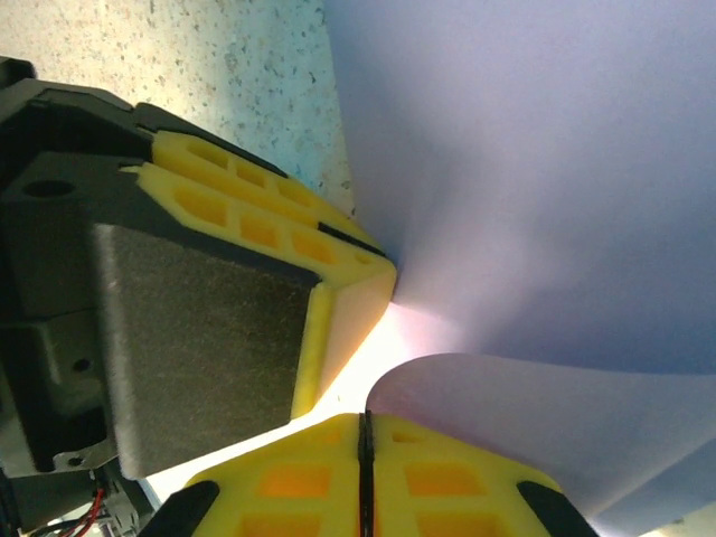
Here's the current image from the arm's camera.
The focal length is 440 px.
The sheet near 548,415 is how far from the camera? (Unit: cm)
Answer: 9.2 centimetres
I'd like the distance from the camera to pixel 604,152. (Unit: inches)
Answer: 3.0 inches
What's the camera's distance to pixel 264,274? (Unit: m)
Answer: 0.071 metres
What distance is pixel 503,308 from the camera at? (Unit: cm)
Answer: 9.5 centimetres
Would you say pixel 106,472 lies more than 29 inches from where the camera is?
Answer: No
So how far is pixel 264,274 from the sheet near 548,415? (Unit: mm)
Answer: 66 millimetres
